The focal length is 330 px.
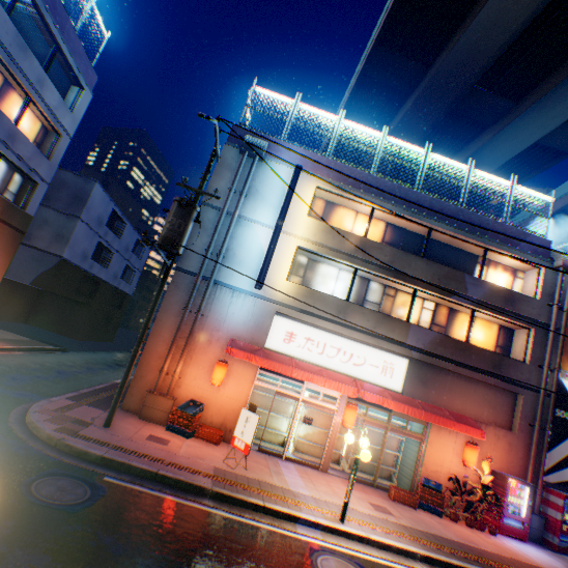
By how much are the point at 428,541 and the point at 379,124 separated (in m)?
30.2

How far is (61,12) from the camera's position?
15.2 meters

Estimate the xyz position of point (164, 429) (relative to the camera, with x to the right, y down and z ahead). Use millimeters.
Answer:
(-4206, 5111, 11191)

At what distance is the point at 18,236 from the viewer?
16614 millimetres

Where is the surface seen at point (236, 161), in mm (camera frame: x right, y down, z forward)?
(-2099, -5327, 14605)

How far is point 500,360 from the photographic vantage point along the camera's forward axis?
14.8m

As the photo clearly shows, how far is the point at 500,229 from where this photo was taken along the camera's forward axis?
1612 centimetres

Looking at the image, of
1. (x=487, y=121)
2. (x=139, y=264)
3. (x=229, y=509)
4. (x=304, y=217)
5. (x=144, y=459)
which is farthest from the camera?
(x=139, y=264)

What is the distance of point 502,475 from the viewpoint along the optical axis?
13.2m

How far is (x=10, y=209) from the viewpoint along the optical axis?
15.6m

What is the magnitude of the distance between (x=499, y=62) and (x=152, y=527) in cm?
2972

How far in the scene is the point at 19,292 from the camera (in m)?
25.4

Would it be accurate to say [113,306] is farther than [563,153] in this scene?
Yes

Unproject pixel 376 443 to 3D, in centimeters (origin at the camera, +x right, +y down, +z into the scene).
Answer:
(418, 727, 1506)

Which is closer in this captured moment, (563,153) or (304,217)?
(304,217)

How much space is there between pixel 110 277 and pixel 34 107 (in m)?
17.5

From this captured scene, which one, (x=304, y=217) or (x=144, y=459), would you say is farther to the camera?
(x=304, y=217)

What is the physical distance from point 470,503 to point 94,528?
39.9ft

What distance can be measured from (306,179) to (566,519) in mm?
17437

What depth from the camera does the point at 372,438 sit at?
15.1 meters

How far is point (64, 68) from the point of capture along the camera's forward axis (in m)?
17.2

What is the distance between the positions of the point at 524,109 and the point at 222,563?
98.0ft

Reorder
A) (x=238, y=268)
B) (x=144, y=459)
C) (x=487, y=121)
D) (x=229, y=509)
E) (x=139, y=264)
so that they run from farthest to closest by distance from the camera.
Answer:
(x=139, y=264)
(x=487, y=121)
(x=238, y=268)
(x=144, y=459)
(x=229, y=509)
